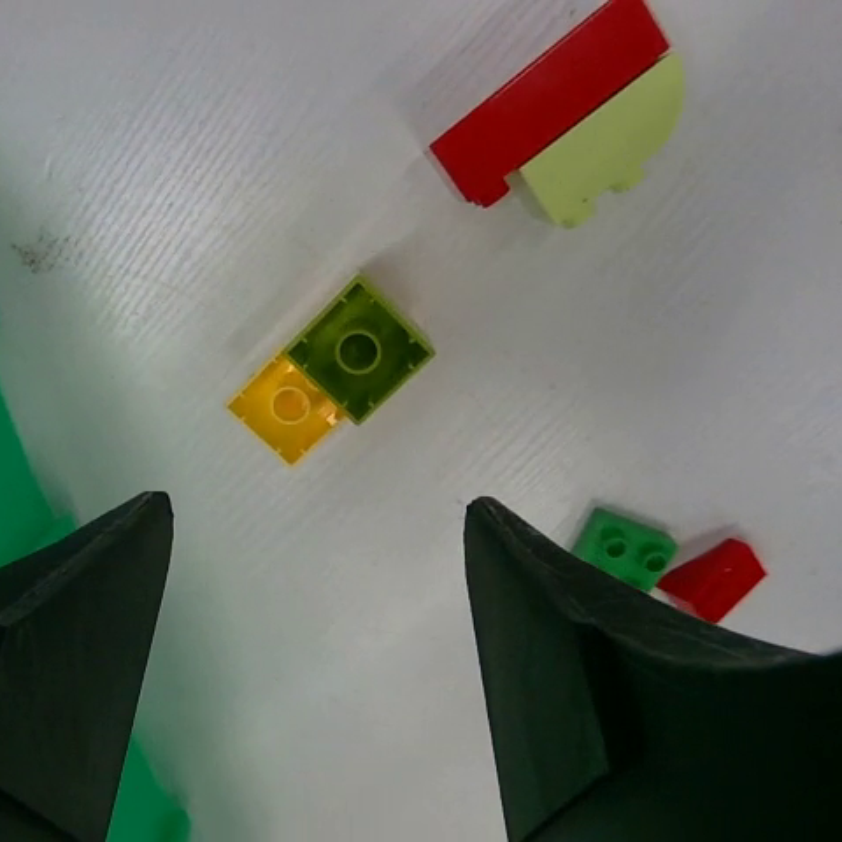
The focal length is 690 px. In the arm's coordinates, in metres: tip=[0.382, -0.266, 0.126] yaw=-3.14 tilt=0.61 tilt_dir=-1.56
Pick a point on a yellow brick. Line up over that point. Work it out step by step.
Yellow brick: pixel (281, 404)
Spot straight below the gripper: (324, 422)
Gap right in the picture ≈ -0.014 m
Gap up in the picture ≈ 0.005 m
Picture right, in the arm's axes = (cos(yaw), sin(yaw)) = (cos(-3.14), sin(-3.14)) = (-1.000, -0.002)
Picture up, in the arm's axes = (-sin(yaw), cos(yaw)) = (0.002, -1.000)
Move = gap right · picture right + gap up · picture up = -0.014 · (-1.000, -0.002) + 0.005 · (0.002, -1.000) = (0.014, -0.005) m
New position = tip + move = (0.382, -0.266) + (0.014, -0.005) = (0.396, -0.271) m
Length of the move = √(0.014² + (-0.005)²) = 0.015 m
Lined up already (within 0.02 m)? 0.015 < 0.02, so yes
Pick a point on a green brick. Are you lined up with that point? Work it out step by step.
Green brick: pixel (358, 349)
Spot straight below the gripper: (324, 422)
Gap right in the picture ≈ 0.011 m
Gap up in the picture ≈ 0.026 m
Picture right, in the arm's axes = (cos(yaw), sin(yaw)) = (cos(-3.14), sin(-3.14)) = (-1.000, -0.002)
Picture up, in the arm's axes = (-sin(yaw), cos(yaw)) = (0.002, -1.000)
Move = gap right · picture right + gap up · picture up = 0.011 · (-1.000, -0.002) + 0.026 · (0.002, -1.000) = (-0.011, -0.026) m
New position = tip + move = (0.382, -0.266) + (-0.011, -0.026) = (0.371, -0.292) m
Length of the move = √((-0.011)² + (-0.026)²) = 0.028 m
Lined up (within 0.02 m)? 0.028 ≥ 0.02, so no
